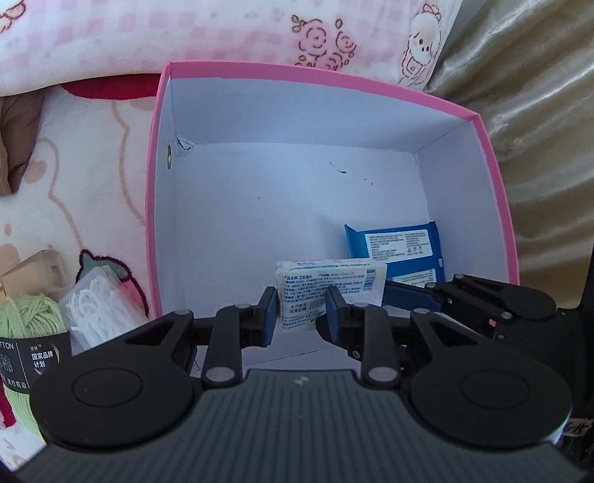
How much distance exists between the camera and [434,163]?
0.968 ft

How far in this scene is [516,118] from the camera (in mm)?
394

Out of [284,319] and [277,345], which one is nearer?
[284,319]

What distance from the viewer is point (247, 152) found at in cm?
25.0

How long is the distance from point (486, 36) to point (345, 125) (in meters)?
0.431

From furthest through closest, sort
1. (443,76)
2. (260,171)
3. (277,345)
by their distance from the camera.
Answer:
(443,76) → (260,171) → (277,345)

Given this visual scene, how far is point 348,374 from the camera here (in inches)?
2.37

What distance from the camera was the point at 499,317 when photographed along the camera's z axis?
0.406 feet

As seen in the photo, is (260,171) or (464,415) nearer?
(464,415)

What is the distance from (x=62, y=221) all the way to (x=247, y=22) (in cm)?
24.7

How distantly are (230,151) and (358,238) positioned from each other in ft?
0.468

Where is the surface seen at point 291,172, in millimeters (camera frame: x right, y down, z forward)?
(-8, -54, 261)

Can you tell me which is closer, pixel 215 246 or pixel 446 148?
pixel 215 246

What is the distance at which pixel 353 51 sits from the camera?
0.846 ft

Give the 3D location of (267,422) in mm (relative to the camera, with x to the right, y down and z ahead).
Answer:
(-6, 38, 45)

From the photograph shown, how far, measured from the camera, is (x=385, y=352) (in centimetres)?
6.9

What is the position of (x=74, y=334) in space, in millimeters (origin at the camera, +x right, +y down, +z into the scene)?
(-178, 83, 152)

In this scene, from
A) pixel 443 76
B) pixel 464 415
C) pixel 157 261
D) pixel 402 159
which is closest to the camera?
pixel 464 415

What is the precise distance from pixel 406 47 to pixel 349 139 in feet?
0.538

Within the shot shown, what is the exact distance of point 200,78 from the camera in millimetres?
147

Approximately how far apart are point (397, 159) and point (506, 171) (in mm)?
385

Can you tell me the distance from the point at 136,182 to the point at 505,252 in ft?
1.137

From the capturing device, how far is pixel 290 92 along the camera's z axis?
180 millimetres
